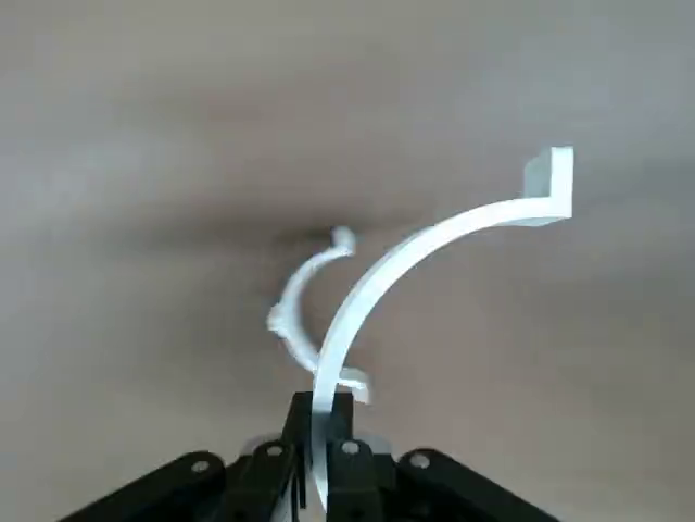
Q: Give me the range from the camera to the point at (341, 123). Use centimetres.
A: 33.0
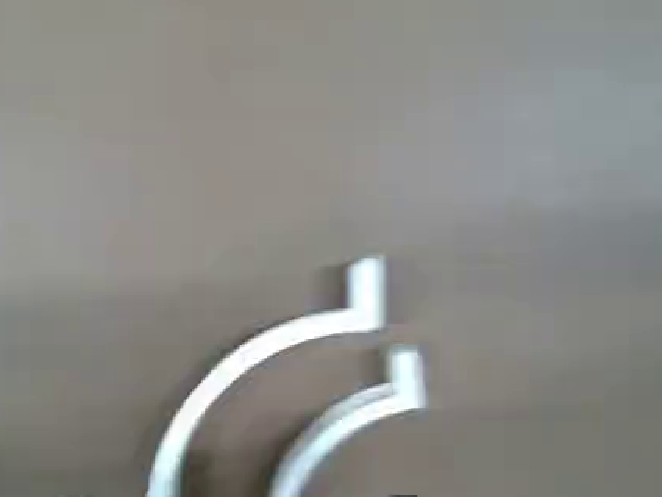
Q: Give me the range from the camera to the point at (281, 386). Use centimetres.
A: 24.9
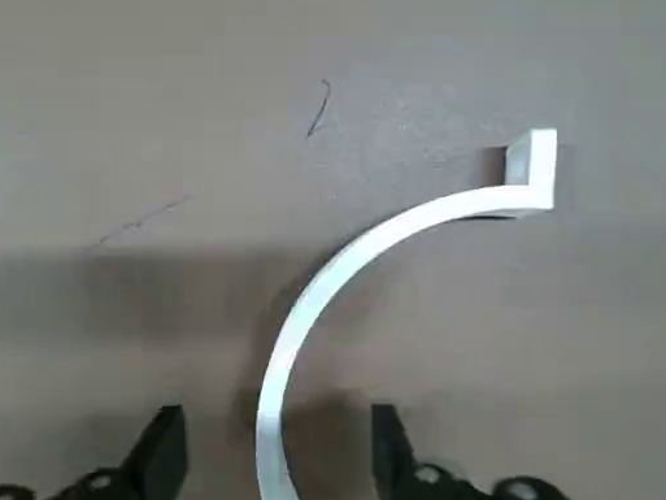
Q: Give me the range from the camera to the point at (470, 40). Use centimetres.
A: 16.7
